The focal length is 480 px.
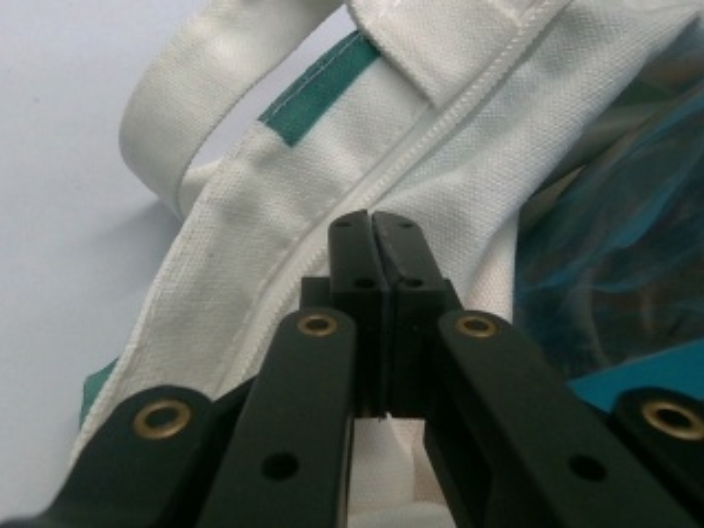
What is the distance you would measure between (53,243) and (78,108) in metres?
0.055

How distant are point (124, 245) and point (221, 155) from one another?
0.049 meters

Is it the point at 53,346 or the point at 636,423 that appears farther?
the point at 53,346

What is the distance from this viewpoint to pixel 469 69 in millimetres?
119

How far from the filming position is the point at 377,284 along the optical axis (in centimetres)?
8.6

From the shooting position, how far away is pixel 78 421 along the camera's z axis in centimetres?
12.5

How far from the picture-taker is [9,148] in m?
0.153

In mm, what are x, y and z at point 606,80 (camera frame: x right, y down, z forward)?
(62, -45, 117)

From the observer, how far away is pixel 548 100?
0.119 metres

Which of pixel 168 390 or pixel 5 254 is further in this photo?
pixel 5 254

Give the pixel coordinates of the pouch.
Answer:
(663, 221)

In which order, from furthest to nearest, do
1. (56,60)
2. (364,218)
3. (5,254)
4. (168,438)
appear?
(56,60)
(5,254)
(364,218)
(168,438)

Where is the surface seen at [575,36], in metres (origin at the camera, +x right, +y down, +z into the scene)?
(0.054, -0.056, 0.117)

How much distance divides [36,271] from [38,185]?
3.1cm

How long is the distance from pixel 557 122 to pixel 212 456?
0.354 ft

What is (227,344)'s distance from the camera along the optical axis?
0.114 m

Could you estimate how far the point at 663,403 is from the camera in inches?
2.48

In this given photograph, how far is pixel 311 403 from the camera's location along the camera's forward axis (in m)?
0.061
